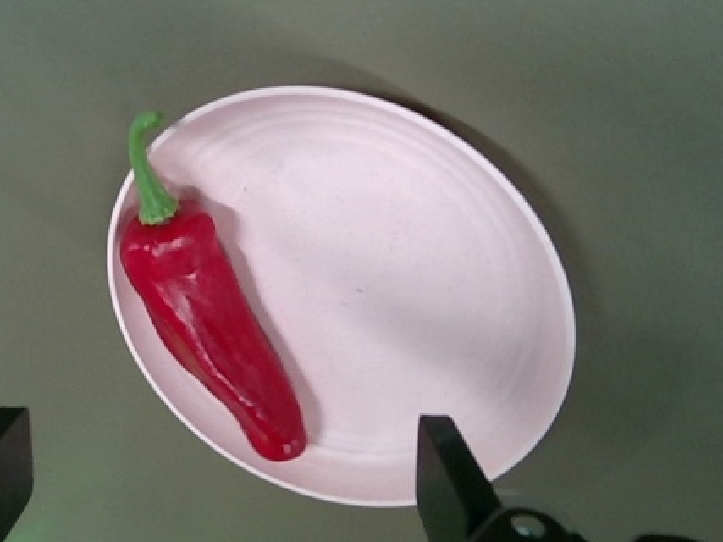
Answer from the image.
- How much space is there between your fingertips and the chili in metres?
- 0.117 m
- What planar nudge makes the fingers point straight at the pink plate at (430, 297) in metres?
- right: 0.079 m and up: 0.014 m
- What advance is still needed to bring the fingertips level with the pink plate in metres?
- 0.110 m
